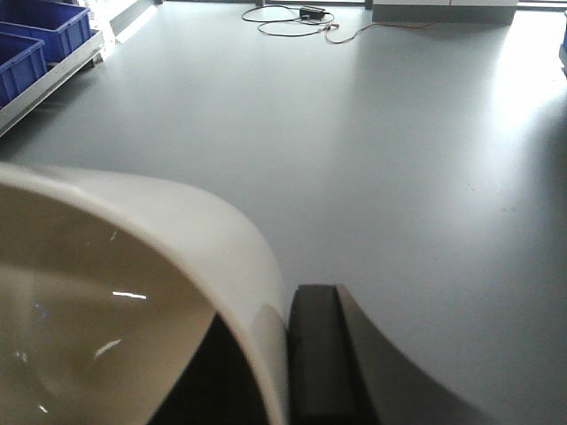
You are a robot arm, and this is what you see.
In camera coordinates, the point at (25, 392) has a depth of fifteen centimetres.
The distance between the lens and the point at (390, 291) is one hundred twenty-eight centimetres.
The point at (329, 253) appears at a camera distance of one hundred forty centimetres.
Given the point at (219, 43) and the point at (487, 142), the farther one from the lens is the point at (219, 43).
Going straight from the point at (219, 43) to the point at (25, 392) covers two hundred eighty centimetres.
